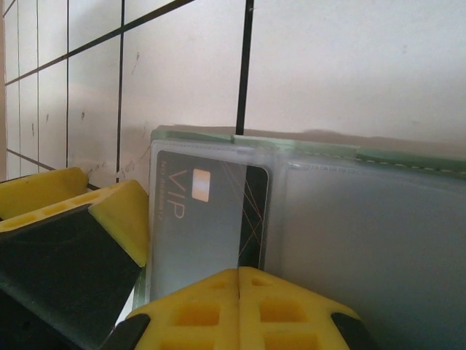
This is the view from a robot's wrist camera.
Input: Panning which way, left or right, would be sensible if you want the sage-green card holder at (364,241) centred in the shot?
Output: right
Input: Would pulling the sage-green card holder at (364,241) to the left bring it closer to the centre of the photo?
Output: yes
